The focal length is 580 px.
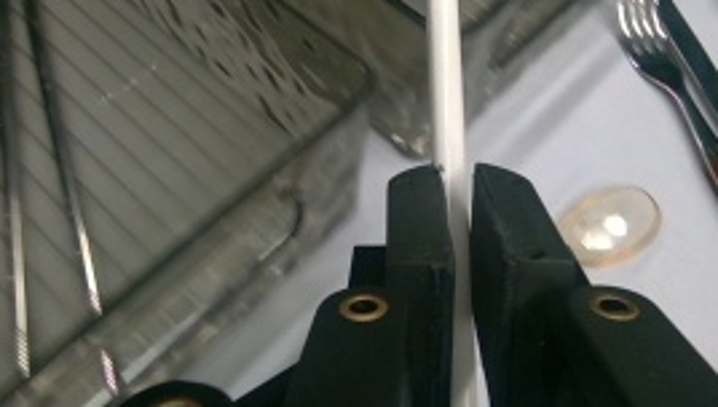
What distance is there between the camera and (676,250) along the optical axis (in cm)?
23.0

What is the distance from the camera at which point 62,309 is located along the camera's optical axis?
0.678 ft

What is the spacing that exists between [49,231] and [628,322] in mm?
209

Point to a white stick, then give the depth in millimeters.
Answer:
(443,57), 120 millimeters

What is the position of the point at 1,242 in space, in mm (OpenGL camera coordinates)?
(-126, -13, -216)

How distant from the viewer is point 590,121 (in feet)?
0.839

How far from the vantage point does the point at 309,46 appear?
17.9cm

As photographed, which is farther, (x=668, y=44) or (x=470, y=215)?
(x=668, y=44)

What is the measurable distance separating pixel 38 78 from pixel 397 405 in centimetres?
24.4

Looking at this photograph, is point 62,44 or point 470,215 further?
point 62,44

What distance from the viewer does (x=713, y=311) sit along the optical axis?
219mm

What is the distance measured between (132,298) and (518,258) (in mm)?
94

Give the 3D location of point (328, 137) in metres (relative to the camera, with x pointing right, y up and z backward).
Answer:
(-0.008, 0.018, -0.156)

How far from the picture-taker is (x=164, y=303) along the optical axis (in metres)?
0.149

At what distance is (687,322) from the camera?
0.217 metres

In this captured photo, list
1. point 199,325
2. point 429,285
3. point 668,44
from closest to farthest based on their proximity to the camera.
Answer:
1. point 429,285
2. point 199,325
3. point 668,44

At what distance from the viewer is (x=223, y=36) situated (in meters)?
0.220

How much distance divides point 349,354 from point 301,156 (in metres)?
0.095
